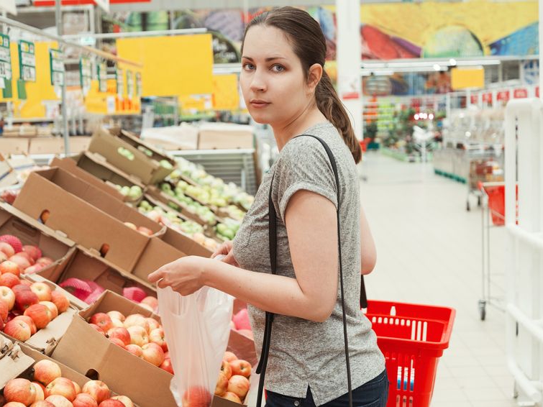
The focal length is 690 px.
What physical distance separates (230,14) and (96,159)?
16943 millimetres

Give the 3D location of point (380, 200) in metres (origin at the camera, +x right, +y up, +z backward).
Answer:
(2.14, 0.06, -13.61)

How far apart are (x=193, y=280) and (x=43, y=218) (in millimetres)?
2113

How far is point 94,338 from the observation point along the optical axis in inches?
82.1

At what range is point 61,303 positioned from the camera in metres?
2.65

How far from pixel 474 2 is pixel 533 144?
61.6 ft

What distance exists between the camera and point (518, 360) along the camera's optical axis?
367 cm

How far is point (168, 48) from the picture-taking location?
9.24 m

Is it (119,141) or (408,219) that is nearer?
(119,141)

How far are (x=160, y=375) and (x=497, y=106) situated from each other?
14098 mm

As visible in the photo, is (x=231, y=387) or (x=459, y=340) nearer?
(x=231, y=387)

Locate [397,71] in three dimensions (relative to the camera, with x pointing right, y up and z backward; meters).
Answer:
(4.23, 4.44, -23.28)

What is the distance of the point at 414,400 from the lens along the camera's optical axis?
6.92ft

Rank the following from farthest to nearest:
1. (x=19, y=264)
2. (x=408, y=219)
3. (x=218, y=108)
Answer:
1. (x=218, y=108)
2. (x=408, y=219)
3. (x=19, y=264)

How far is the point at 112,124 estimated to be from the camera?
38.8 ft

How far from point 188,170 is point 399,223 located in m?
4.93

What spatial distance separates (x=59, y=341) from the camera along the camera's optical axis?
222 cm

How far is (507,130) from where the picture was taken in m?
3.57

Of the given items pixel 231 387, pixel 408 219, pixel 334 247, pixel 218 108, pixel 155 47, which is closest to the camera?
pixel 334 247

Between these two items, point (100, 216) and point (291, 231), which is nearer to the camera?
point (291, 231)

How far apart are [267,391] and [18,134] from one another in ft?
30.9

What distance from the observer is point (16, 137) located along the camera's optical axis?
999 cm

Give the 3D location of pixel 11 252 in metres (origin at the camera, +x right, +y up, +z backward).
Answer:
(-1.17, -0.22, -3.15)
